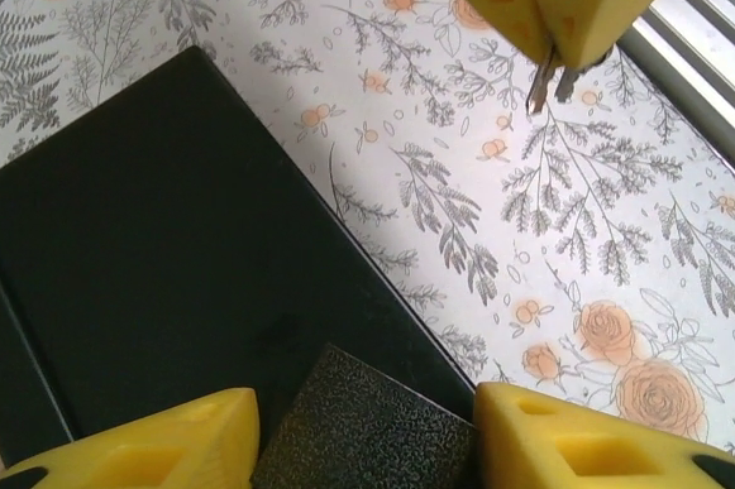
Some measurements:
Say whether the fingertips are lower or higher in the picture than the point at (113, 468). higher
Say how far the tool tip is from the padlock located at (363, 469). ~0.4 in
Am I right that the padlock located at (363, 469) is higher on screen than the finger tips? no
